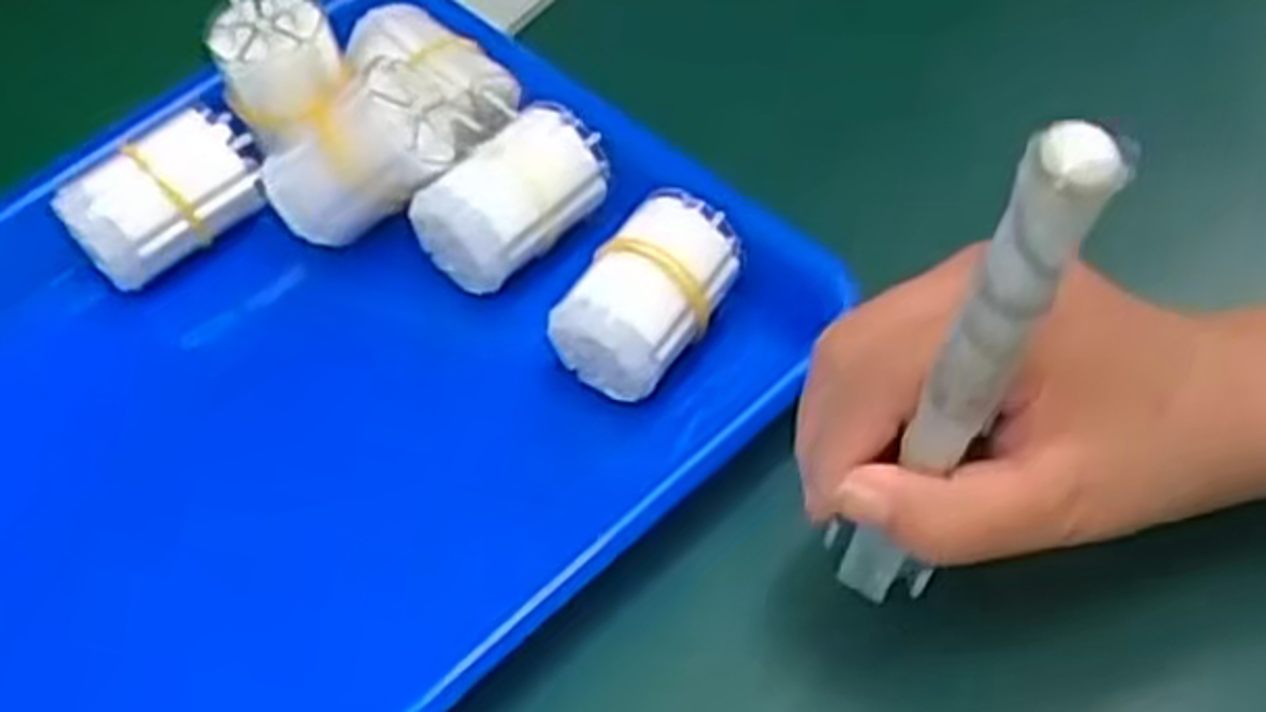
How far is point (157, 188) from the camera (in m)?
0.460
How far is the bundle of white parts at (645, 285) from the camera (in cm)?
44.9
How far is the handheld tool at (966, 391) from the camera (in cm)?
32.6
